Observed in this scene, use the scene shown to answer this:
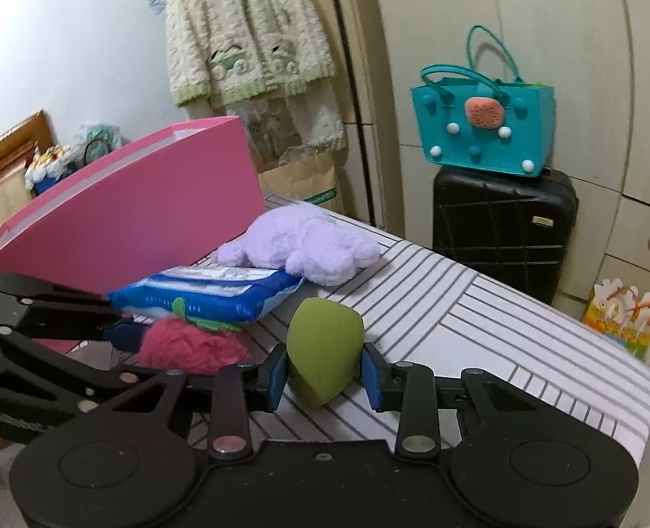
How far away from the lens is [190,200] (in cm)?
25.6

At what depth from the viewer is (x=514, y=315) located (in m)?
0.17

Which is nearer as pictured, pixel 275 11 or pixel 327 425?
pixel 327 425

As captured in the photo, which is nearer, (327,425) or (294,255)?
(327,425)

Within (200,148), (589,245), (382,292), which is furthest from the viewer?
(589,245)

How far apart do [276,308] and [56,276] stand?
0.594 feet

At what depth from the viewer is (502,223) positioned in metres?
0.64

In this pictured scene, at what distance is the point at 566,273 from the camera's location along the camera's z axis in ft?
2.53

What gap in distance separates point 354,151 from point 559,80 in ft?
2.78

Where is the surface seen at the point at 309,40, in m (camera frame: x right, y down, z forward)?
(-0.050, -0.755, 0.886)

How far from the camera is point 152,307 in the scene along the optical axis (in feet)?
0.56

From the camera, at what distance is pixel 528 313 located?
0.550 ft

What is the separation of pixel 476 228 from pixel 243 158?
59.2 centimetres

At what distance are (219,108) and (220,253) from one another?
902mm

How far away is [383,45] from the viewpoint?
3.172 ft

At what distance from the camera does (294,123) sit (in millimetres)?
1174

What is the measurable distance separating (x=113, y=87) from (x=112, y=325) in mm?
1515

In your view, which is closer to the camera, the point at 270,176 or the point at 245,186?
the point at 245,186

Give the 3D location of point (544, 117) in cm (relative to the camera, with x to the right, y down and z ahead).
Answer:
(46.4, -31.6, 50.7)

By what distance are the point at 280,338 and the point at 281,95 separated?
1004 millimetres

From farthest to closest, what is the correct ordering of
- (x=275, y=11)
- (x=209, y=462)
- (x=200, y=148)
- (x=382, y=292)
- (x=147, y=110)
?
(x=147, y=110), (x=275, y=11), (x=200, y=148), (x=382, y=292), (x=209, y=462)

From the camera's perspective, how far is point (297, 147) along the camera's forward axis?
46.75 inches

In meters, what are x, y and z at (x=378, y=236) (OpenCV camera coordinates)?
(0.044, -0.023, 0.260)
